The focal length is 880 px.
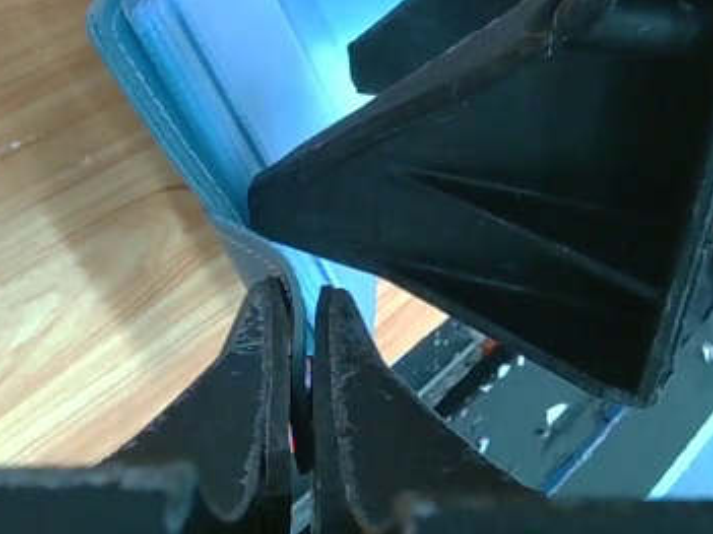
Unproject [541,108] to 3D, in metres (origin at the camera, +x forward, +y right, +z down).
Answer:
(0.126, 0.026, -0.023)

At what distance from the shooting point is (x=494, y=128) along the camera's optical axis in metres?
0.132

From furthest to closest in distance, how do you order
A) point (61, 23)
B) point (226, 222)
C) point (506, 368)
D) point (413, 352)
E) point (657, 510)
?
point (506, 368) → point (413, 352) → point (61, 23) → point (226, 222) → point (657, 510)

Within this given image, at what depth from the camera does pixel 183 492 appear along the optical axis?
3.4 centimetres

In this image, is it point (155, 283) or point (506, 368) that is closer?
point (155, 283)

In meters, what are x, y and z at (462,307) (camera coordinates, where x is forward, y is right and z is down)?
(0.154, 0.018, 0.007)

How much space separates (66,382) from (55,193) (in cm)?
4.6

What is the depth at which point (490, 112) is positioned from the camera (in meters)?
0.130

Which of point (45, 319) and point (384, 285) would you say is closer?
point (45, 319)

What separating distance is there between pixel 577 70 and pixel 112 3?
0.264ft

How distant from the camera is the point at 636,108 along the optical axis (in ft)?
0.398

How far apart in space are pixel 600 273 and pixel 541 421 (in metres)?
0.217

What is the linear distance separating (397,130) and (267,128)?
0.049m

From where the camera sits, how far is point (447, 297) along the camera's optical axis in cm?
15.5

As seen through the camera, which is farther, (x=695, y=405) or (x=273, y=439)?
(x=695, y=405)

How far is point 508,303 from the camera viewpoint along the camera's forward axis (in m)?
0.153

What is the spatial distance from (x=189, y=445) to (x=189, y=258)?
14.6 cm

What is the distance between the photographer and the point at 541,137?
5.14 inches

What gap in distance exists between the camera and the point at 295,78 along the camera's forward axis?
0.664ft

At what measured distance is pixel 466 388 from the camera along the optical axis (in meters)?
0.317

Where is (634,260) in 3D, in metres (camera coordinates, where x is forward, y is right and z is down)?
(0.136, 0.042, -0.001)

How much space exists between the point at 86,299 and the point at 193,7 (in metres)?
0.080

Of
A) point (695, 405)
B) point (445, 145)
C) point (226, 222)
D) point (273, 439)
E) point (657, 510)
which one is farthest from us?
point (695, 405)
